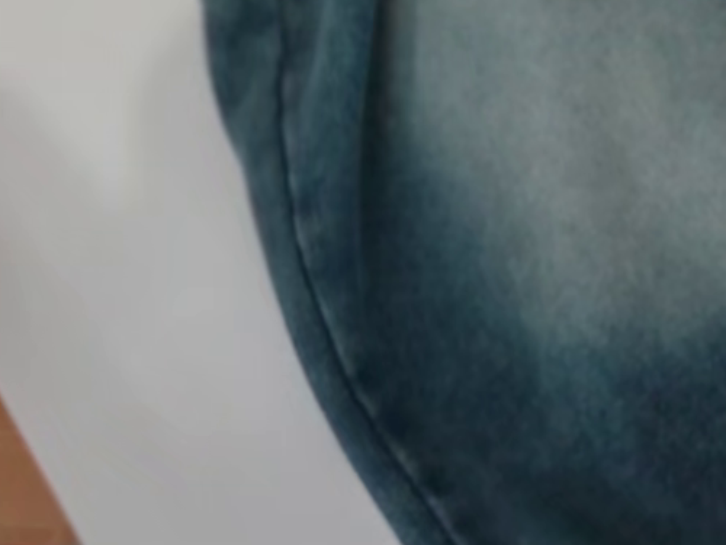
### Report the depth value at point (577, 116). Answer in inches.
8.6

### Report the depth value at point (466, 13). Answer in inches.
9.4

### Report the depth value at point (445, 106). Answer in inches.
9.3

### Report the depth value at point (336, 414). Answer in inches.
9.1

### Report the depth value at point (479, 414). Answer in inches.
8.4

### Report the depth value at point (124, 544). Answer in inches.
10.3

